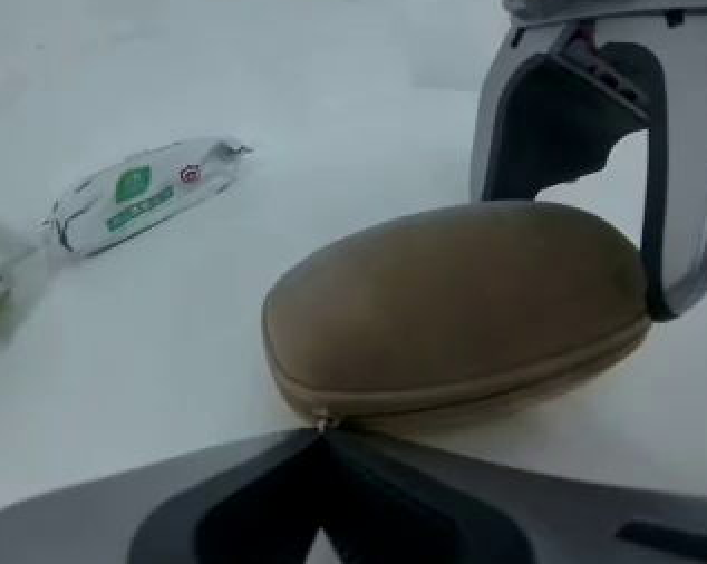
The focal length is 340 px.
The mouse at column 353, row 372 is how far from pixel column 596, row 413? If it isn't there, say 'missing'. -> missing
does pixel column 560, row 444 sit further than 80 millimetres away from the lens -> Yes.
